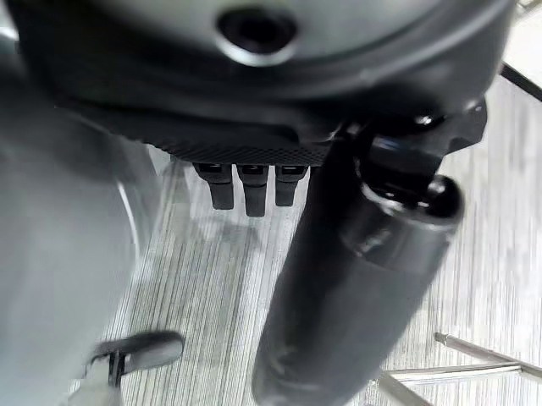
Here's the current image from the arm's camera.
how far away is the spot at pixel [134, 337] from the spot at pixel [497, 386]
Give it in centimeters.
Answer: 122.5 cm
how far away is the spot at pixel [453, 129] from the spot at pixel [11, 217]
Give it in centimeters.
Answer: 13.0 cm
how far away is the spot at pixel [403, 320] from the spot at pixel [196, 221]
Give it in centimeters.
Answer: 59.6 cm
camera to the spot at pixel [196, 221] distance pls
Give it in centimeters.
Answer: 61.2 cm
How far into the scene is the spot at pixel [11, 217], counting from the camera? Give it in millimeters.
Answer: 81 mm
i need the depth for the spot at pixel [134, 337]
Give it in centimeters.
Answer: 54.9 cm
